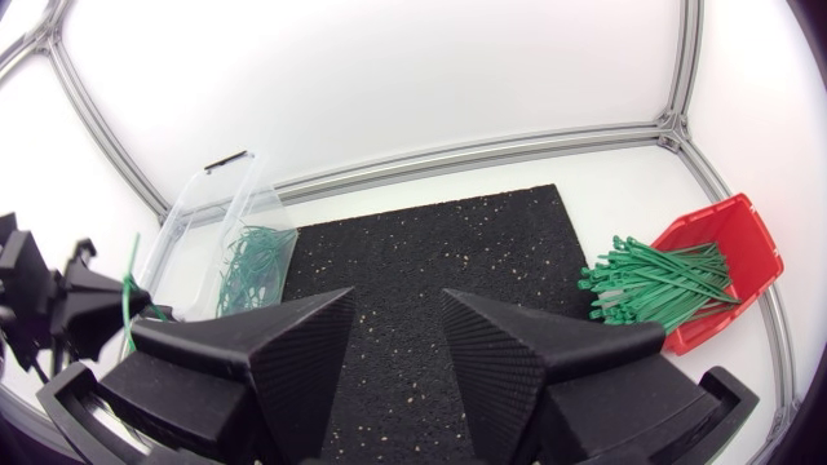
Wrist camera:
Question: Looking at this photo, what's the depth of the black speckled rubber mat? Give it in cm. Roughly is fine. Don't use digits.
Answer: Thirty centimetres

